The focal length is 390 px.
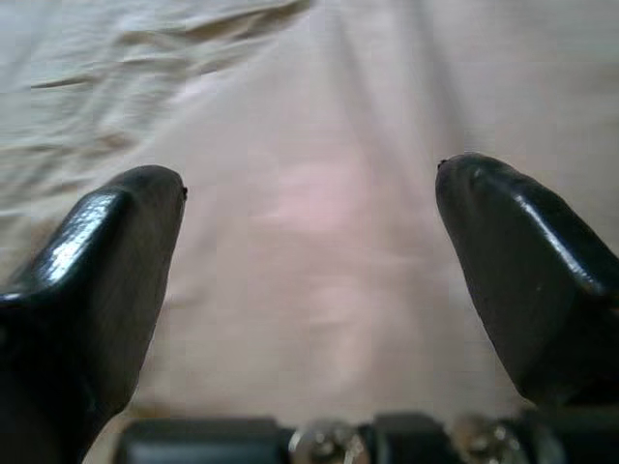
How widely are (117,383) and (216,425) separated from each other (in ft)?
0.102

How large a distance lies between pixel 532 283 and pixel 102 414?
0.245 feet

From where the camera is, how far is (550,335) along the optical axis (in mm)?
62

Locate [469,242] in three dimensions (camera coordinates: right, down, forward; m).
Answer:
(0.036, 0.003, 0.085)

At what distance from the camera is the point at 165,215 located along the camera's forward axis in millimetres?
87

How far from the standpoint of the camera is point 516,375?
0.230 ft

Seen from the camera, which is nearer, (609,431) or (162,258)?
(609,431)

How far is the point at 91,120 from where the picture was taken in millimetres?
453

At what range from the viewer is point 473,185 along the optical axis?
3.21 inches

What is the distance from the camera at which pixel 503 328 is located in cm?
7.3

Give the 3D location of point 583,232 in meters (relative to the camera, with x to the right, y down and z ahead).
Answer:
(0.045, 0.000, 0.062)

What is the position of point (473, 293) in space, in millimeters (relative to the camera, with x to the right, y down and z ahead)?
(37, 14, 85)

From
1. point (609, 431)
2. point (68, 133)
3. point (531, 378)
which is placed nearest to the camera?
point (609, 431)

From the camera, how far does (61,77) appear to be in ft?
1.691

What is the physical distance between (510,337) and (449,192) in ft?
0.120

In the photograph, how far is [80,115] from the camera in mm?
462

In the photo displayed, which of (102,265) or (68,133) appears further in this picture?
(68,133)

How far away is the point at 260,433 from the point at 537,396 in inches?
1.99

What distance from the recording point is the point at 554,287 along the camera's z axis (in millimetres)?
60

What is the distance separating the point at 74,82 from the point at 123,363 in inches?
21.85

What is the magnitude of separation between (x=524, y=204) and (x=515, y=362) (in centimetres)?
2.9

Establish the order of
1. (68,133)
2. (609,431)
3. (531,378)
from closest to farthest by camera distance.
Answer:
(609,431)
(531,378)
(68,133)
